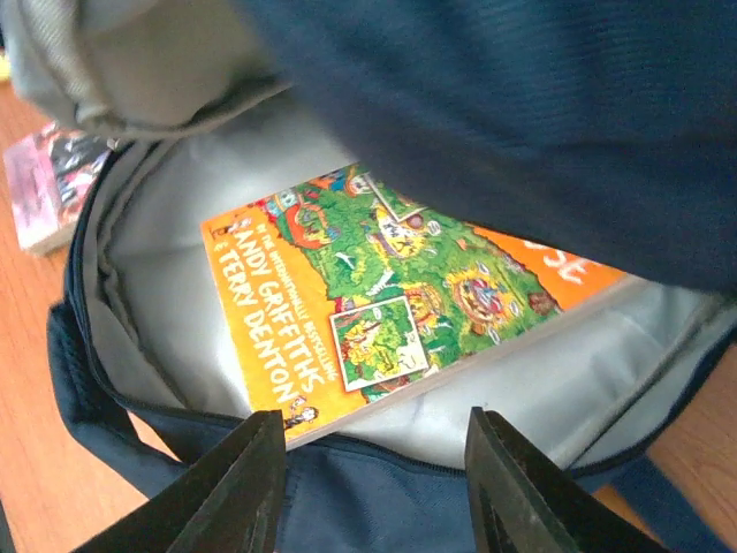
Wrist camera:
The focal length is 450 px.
The actual distance between the spot at 80,495 and the spot at 188,393 is close to 9.5 cm.
Out of the spot at 393,521 and the spot at 52,513, closest to the camera is the spot at 393,521.
From the lens, the spot at 188,393 is about 24.0 cm away.
In this image, the depth of the spot at 317,453 is roughly 20.1 cm.
Between the spot at 1,157 and the spot at 442,530, the object deeper in the scene is the spot at 1,157.
